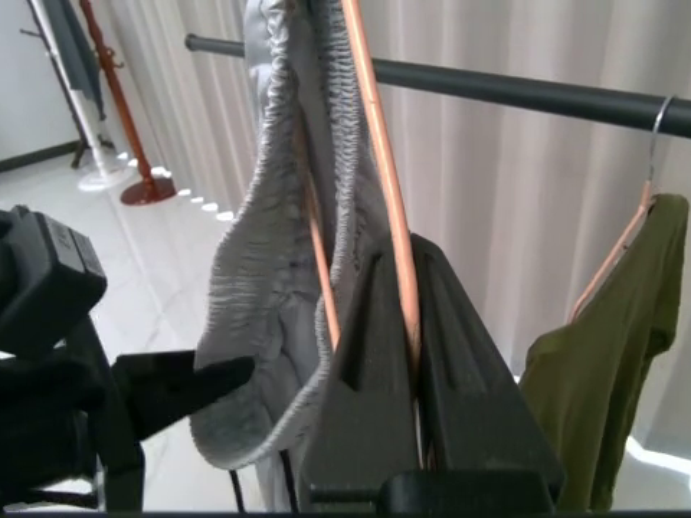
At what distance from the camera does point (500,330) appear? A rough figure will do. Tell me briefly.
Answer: Looks like 5 feet.
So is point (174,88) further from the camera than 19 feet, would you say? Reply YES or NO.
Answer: NO.
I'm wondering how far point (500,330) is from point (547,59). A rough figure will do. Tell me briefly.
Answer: Around 3 feet.
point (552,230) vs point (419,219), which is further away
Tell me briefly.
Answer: Point (419,219), it's more distant.
